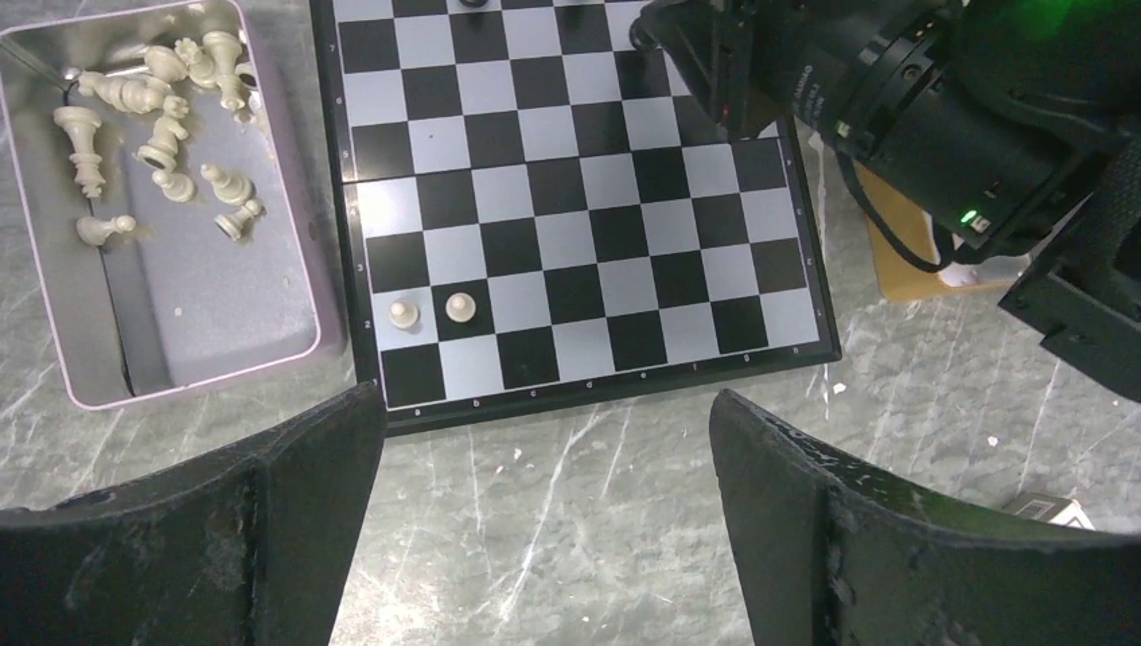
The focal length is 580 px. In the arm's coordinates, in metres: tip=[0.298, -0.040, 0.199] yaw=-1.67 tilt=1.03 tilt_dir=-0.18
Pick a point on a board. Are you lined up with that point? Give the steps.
Board: pixel (548, 191)
Spot straight below the gripper: (514, 402)
Gap right in the picture ≈ 0.015 m
Gap up in the picture ≈ 0.121 m
Picture right, in the arm's axes = (cos(yaw), sin(yaw)) = (cos(-1.67), sin(-1.67)) = (-0.099, -0.995)
Picture up, in the arm's axes = (-sin(yaw), cos(yaw)) = (0.995, -0.099)
Move = gap right × picture right + gap up × picture up = 0.015 × (-0.099, -0.995) + 0.121 × (0.995, -0.099) = (0.119, -0.027) m
New position = tip + move = (0.298, -0.040) + (0.119, -0.027) = (0.417, -0.067) m
Length of the move = √(0.119² + (-0.027)²) = 0.122 m
Lined up (within 0.02 m)? 0.122 ≥ 0.02, so no
